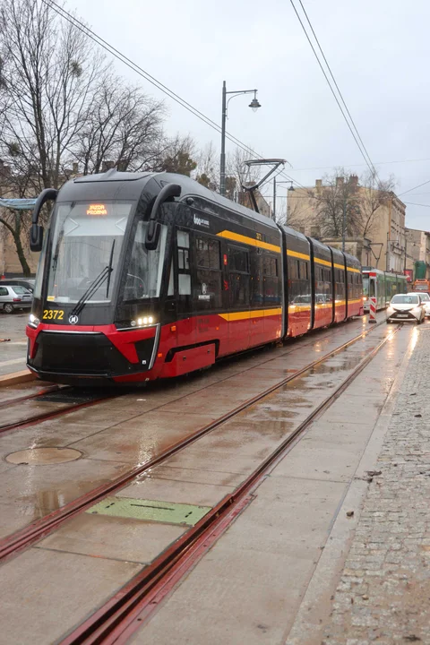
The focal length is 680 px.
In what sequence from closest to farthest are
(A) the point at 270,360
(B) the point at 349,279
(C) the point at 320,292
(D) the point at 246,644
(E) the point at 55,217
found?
(D) the point at 246,644 < (E) the point at 55,217 < (A) the point at 270,360 < (C) the point at 320,292 < (B) the point at 349,279

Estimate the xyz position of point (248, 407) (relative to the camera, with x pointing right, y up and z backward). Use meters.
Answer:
(0.50, -1.25, -10.09)

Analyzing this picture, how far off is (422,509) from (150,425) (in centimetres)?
408

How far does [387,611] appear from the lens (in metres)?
3.64

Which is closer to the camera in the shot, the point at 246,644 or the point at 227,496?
the point at 246,644

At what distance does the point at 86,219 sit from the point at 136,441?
4110mm

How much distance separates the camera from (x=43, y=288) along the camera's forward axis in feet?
34.3

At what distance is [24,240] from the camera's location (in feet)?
162

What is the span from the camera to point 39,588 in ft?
13.0

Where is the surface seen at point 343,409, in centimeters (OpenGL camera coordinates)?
(188, -128, -998)

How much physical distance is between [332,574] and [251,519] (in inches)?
47.6

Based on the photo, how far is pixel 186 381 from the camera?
41.9 ft

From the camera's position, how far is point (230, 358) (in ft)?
55.0

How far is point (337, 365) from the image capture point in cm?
1549

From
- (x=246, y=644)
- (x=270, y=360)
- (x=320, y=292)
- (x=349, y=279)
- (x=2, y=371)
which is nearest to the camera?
(x=246, y=644)

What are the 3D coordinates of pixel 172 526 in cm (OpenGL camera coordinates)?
(-31, -150, -504)

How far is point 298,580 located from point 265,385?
8138mm

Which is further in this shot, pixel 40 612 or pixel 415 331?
pixel 415 331

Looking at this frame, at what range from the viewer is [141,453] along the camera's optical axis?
720cm

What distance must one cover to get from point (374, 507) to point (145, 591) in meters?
2.23

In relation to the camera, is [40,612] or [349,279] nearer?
[40,612]

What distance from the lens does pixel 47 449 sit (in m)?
7.38

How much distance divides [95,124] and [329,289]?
1500 cm
